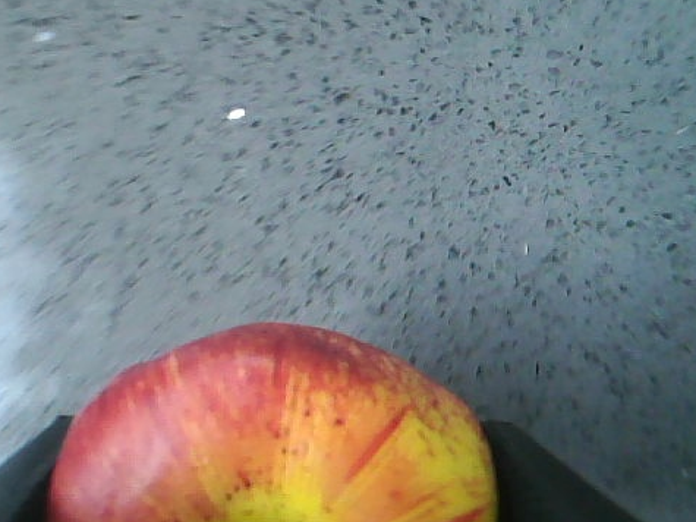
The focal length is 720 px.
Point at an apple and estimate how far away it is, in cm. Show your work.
Pixel: (271, 496)
Edges: (50, 494), (495, 494)
Size in pixels = 495 − 50 = 445 px
True size ≈ 5.9 cm
Depth = focal length × true size ÷ size in pixels = 720 × 5.9 ÷ 445 = 9.5 cm
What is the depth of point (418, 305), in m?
0.23
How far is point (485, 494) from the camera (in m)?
0.10
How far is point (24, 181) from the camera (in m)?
0.23
